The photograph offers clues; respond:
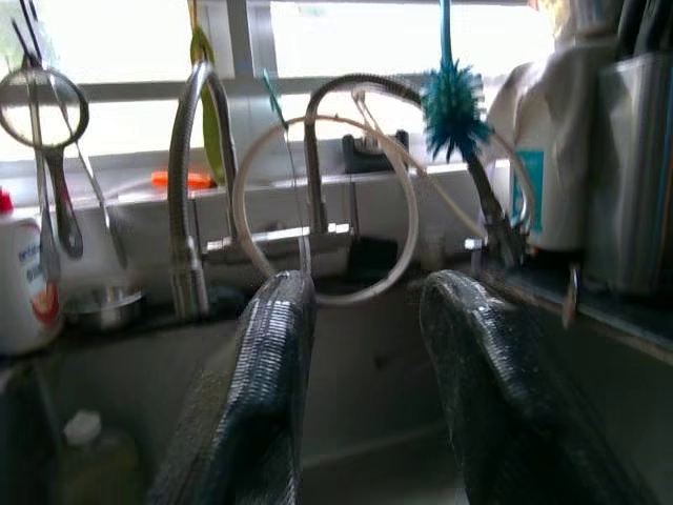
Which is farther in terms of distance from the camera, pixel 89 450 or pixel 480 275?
pixel 480 275

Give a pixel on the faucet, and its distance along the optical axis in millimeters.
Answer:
(180, 210), 299 millimeters

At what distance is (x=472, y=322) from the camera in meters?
0.072

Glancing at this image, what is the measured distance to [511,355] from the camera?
63mm

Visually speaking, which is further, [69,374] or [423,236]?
[423,236]

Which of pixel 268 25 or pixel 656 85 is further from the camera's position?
pixel 268 25

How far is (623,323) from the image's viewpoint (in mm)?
382

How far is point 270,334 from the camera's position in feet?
0.219

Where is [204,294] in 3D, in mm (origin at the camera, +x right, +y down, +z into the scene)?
(-95, 30, 296)

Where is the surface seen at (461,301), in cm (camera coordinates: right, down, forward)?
(2.3, 1.0, 8.0)

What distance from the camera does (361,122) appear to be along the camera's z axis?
50.3 cm

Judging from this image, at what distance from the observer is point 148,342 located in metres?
0.460

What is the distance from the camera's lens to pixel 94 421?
409mm

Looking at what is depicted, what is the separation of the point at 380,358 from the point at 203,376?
506 millimetres

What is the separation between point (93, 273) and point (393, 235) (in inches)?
14.47

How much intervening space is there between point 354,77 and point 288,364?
17.67 inches

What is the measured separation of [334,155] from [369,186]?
81 mm

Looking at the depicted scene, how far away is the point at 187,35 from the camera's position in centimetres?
50.3
